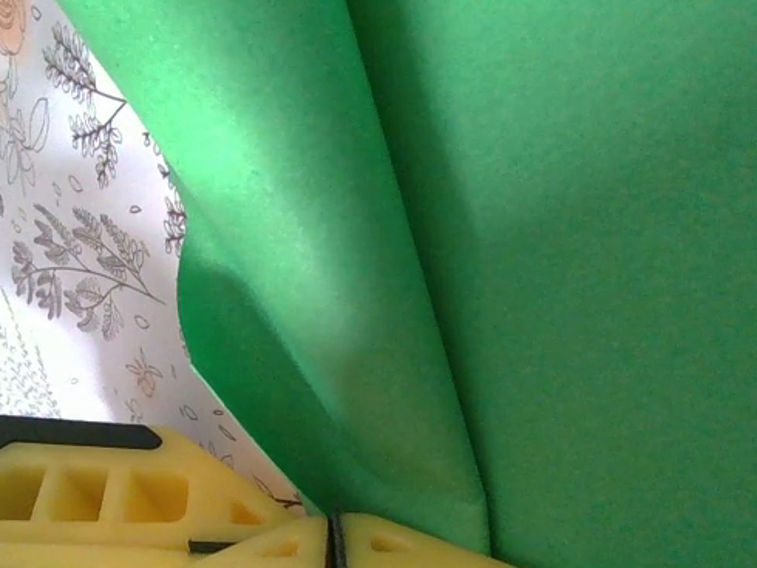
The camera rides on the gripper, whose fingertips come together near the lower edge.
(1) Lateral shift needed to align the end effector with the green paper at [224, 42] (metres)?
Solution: 0.011 to the left
